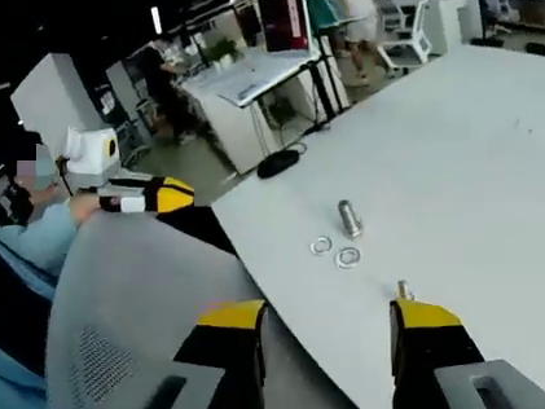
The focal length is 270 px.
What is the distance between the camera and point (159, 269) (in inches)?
13.92

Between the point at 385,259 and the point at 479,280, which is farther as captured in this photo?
the point at 385,259

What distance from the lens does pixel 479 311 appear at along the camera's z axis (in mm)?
238

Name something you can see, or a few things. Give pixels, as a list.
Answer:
- grey mesh chair (130, 311)

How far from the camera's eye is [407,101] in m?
0.65

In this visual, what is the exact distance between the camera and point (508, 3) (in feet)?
6.59

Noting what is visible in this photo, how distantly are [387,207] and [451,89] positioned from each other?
1.552ft

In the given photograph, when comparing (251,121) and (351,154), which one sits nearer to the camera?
(351,154)

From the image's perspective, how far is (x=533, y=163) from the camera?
1.037 feet

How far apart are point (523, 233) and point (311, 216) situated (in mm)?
361

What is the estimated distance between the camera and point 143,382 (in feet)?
0.19

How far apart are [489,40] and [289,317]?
3.94m

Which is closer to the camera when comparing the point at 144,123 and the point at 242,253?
the point at 242,253

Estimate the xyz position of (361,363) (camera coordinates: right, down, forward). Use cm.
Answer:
(9.7, 19.1, 27.4)

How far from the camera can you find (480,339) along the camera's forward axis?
0.704 ft

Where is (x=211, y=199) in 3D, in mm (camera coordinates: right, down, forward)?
(-508, -32, 2247)

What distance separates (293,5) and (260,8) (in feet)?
0.87

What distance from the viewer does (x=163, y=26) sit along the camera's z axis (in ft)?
12.86
